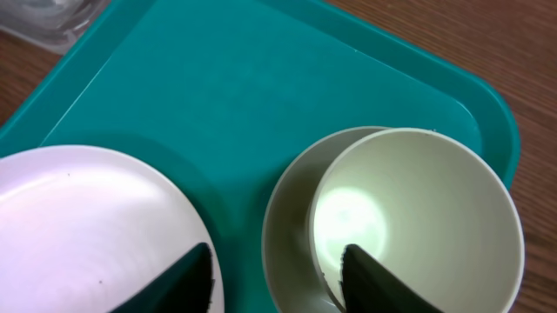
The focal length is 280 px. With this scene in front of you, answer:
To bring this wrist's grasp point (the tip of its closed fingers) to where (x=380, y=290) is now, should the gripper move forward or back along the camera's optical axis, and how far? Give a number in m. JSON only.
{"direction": "back", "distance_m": 0.032}

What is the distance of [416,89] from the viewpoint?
0.695ft

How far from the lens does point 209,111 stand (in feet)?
0.662

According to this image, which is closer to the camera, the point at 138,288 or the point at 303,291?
the point at 303,291

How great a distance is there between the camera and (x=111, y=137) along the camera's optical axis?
0.195m

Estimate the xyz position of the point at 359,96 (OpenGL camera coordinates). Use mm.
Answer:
(62, 44, -209)

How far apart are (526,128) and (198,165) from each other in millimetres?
244

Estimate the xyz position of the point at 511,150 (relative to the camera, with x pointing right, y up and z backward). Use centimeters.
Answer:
(15.7, 0.3, -18.7)

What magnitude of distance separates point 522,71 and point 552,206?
106mm

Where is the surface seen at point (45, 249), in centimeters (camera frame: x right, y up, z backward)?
(-14.3, -5.8, -17.3)

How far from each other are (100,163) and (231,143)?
87 mm

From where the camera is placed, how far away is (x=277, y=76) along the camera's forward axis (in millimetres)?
211

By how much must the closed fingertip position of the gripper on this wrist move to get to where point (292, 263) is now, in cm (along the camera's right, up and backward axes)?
(0.8, -1.9, -4.4)

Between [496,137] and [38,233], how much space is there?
0.310 meters

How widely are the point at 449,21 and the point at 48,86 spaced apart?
1.005ft

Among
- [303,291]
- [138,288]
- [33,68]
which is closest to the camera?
[303,291]

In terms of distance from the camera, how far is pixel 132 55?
0.211 m

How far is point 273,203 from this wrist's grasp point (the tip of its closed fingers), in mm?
47

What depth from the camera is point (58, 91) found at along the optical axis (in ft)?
0.625

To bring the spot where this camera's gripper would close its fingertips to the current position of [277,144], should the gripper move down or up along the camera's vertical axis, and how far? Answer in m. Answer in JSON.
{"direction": "up", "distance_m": 0.042}

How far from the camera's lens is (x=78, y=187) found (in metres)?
0.183

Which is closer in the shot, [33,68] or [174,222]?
[174,222]

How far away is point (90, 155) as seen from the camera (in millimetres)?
183

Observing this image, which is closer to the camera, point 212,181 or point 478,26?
point 212,181

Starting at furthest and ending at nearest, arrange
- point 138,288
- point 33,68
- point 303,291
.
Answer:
1. point 33,68
2. point 138,288
3. point 303,291

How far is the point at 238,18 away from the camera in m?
0.222

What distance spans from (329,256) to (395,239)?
41mm
